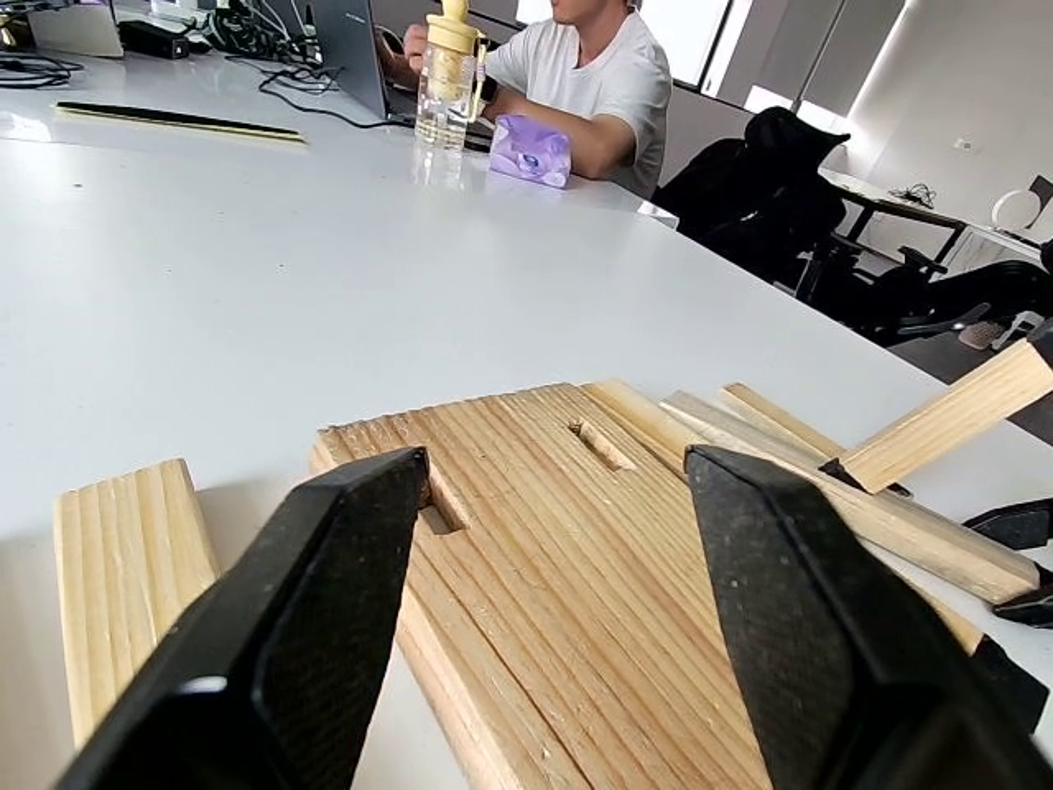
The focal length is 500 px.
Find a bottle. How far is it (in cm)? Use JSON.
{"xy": [454, 53], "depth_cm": 68.5}
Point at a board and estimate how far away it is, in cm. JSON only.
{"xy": [561, 641], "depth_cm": 14.6}
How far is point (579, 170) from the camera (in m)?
0.86
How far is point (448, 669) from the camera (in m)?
0.13
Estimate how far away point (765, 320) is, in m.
0.53
